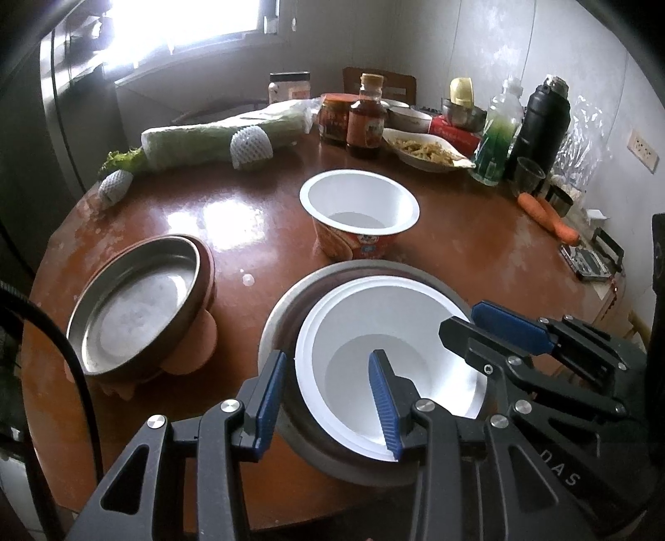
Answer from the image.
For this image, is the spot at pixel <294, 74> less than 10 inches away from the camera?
no

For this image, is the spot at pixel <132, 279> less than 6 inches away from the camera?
no

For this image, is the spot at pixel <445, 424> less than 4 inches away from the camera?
yes

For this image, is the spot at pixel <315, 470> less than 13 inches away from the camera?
yes

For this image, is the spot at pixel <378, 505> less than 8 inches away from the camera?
yes

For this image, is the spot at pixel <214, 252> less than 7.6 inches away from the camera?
no

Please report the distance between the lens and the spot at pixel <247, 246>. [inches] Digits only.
9.7

